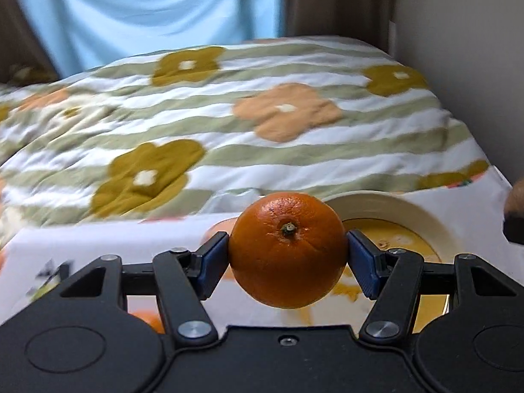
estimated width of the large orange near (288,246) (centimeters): 5
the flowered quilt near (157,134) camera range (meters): 0.79
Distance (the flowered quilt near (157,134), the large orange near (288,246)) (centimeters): 77
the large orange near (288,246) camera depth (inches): 5
